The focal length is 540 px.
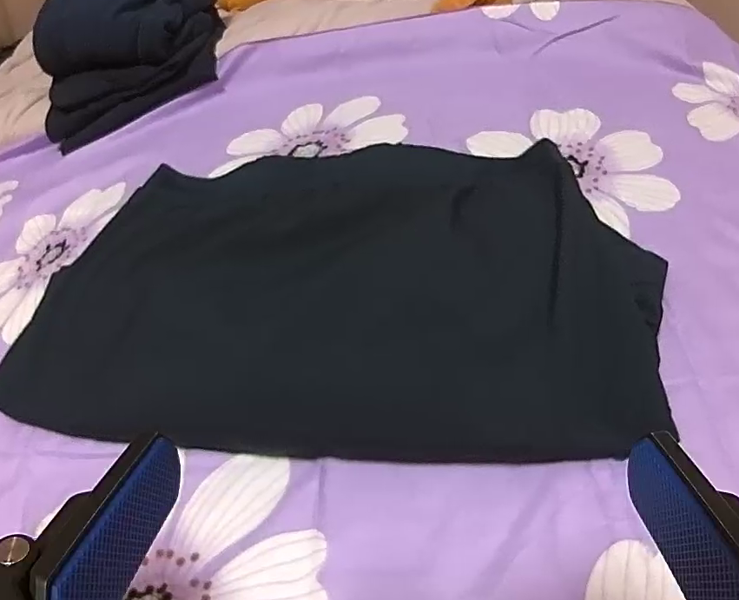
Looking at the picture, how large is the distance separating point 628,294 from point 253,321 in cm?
27.0

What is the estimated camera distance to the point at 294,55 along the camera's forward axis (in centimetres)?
73.3

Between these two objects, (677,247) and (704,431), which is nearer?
(704,431)

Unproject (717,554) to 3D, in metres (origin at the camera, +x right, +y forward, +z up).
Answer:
(0.056, 0.066, -0.043)

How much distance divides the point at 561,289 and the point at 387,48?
0.535 metres

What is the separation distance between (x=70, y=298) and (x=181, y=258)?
126 millimetres

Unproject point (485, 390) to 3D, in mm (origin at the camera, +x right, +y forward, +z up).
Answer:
(74, 332, -58)

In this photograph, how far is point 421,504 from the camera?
11.81 inches

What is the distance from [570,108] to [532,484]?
1.573 feet

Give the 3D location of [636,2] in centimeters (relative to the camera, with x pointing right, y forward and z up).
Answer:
(41.8, 67.2, 47.4)

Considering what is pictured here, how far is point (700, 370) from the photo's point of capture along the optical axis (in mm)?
321

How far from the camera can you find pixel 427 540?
28.4 cm

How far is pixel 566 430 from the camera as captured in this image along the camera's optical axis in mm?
304

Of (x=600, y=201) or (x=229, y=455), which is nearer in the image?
(x=229, y=455)

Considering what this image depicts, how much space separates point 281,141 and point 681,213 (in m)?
0.464

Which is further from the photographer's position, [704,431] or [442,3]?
[442,3]

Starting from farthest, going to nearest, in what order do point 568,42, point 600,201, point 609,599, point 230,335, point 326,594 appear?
point 568,42
point 600,201
point 230,335
point 326,594
point 609,599

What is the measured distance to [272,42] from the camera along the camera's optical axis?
730mm

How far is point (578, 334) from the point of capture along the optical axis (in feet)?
1.076

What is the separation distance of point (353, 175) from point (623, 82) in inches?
16.50

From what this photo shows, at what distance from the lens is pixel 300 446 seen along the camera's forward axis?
0.330 m

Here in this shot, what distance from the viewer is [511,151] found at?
0.542 m

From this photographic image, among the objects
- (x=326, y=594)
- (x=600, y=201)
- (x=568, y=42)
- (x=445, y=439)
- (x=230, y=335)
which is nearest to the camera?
(x=326, y=594)
